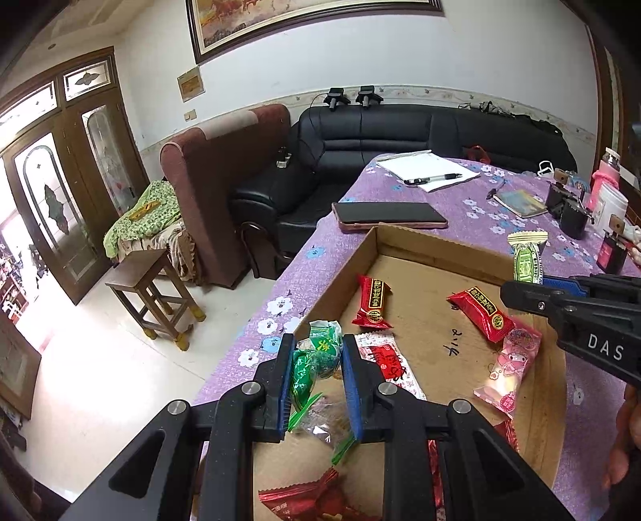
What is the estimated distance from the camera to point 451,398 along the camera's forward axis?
0.144 m

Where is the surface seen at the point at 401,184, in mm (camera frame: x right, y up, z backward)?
(160, 174, -426)

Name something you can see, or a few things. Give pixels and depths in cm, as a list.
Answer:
- bench (142, 269): 91.8 cm
- green candy (318, 355): 10.1 cm

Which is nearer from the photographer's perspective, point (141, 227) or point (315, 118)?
point (315, 118)

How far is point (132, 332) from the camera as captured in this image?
4.215 feet

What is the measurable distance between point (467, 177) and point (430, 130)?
919 millimetres

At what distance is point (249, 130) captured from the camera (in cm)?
117.2

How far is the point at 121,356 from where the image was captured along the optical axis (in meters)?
1.148

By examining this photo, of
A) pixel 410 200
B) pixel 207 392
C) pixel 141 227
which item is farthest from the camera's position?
pixel 141 227

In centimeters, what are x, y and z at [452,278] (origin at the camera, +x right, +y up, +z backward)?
(14.3, -0.3, -23.3)

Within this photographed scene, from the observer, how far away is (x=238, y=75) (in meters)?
1.369

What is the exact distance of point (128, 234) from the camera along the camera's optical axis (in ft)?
4.765

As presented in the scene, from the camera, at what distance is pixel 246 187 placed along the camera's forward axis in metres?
1.168

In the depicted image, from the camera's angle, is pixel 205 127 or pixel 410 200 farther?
pixel 205 127

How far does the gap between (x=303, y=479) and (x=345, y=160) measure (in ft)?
4.692

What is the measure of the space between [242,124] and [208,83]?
3.354 feet

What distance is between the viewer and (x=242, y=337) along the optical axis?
0.711 feet

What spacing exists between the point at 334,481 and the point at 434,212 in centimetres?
34.9
